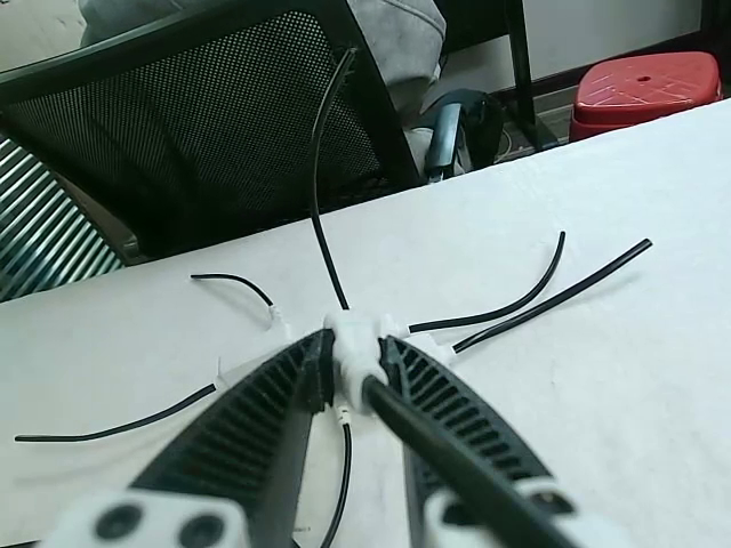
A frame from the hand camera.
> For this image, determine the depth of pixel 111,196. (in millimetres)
668 mm
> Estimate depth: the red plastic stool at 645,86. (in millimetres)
958 mm
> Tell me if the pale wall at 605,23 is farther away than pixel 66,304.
yes
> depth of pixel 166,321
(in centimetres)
42.1 cm
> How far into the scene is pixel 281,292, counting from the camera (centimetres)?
39.8 cm
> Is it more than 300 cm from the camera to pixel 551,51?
no
